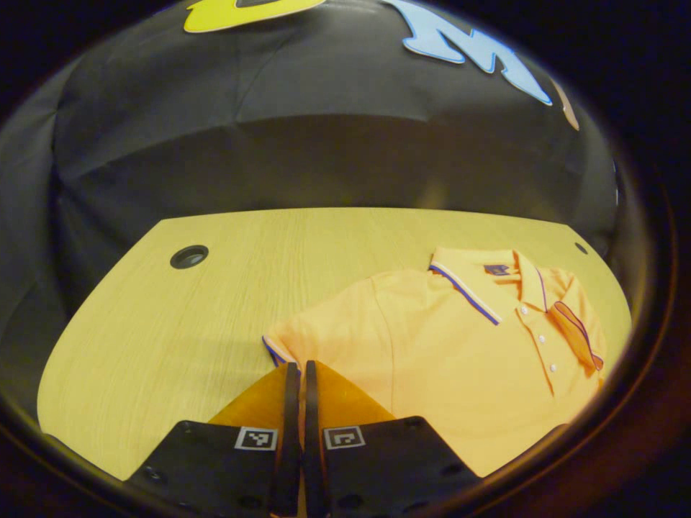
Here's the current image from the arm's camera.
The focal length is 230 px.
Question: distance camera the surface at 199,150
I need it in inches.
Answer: 11.4 inches

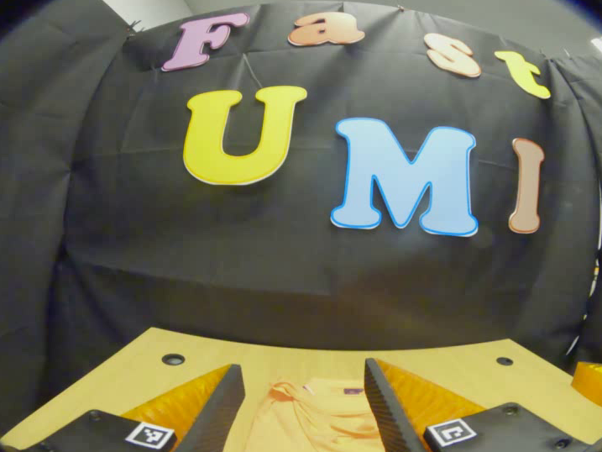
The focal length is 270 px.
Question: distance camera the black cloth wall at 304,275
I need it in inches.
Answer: 25.5 inches

